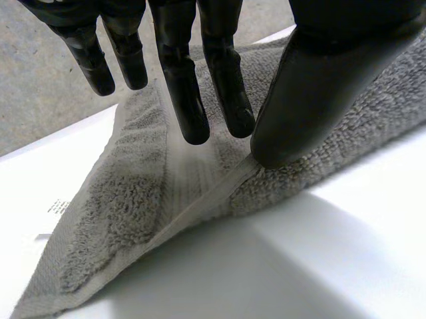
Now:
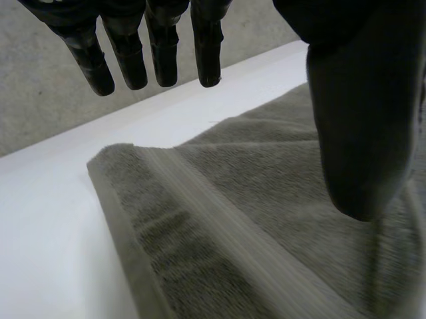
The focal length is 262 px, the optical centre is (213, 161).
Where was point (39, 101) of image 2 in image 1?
[70, 79]
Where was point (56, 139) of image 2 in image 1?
[89, 119]
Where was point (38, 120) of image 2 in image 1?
[70, 100]
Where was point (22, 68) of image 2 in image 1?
[51, 42]
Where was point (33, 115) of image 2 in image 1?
[65, 95]
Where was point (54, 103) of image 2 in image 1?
[85, 81]
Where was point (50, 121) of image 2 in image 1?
[83, 101]
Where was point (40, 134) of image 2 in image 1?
[73, 115]
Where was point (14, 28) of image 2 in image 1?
out of view
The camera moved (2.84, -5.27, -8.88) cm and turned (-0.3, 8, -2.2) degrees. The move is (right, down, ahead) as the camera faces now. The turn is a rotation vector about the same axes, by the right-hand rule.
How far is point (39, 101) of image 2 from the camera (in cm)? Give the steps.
Match in image 1: (70, 79)
Lens distortion: small
Corrected for the turn = (70, 79) rotated by (0.3, -8, 2.2) degrees = (22, 63)
Shift in y = 63 - 101 = -38 px
Pixels from centre = 63 - 161 = -98 px
Depth = (focal length * move down - pixels from centre * move ahead) / shift = (262 * (-5.27) - (-98) * (-8.88)) / (-38) = (-1380.74 - 870.24) / (-38) = -2250.98 / (-38) = 59.2 cm
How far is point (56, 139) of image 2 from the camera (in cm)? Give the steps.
Match in image 1: (89, 119)
Lens distortion: small
Corrected for the turn = (89, 119) rotated by (0.3, -8, 2.2) degrees = (43, 108)
Shift in y = 108 - 139 = -31 px
Pixels from centre = 108 - 161 = -53 px
Depth = (focal length * move down - pixels from centre * move ahead) / shift = (262 * (-5.27) - (-53) * (-8.88)) / (-31) = (-1380.74 - 470.64) / (-31) = -1851.38 / (-31) = 59.7 cm
